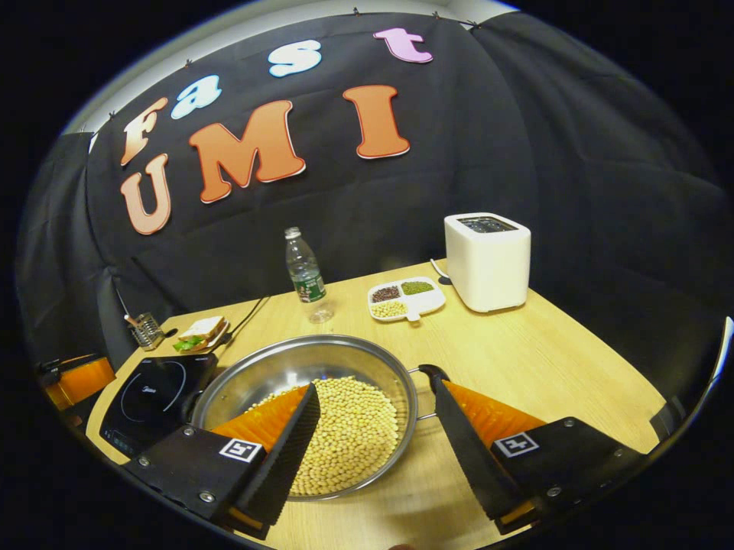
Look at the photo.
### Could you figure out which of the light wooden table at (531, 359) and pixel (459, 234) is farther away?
Pixel (459, 234)

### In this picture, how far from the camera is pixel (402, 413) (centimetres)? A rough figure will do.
Around 23 cm

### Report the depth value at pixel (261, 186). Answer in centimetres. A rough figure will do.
Around 66 cm

